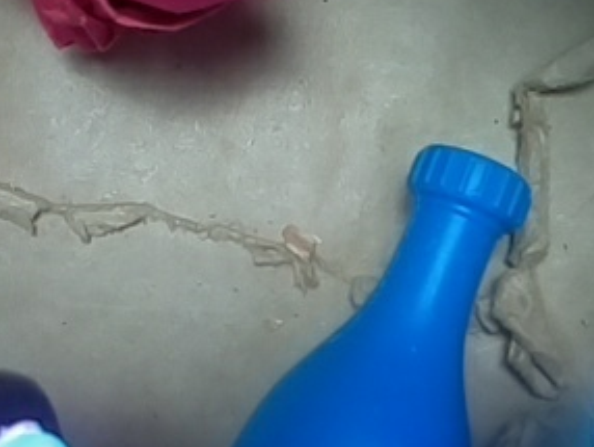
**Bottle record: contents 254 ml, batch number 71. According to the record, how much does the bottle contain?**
The bottle contains 254 ml.

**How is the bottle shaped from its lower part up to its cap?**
It is wide lower down and tapers to a narrow neck.

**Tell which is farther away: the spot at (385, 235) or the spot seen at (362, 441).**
The spot at (385, 235).

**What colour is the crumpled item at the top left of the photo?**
It is a pinkish red.

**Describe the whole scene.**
A blue plastic bottle with a ridged cap lies across a pale, greyish-tan surface marked by rough, raised cracks. Part of a crumpled pinkish-red item shows at the top left, and a dark object with a bright, pale blue area is at the bottom left corner.

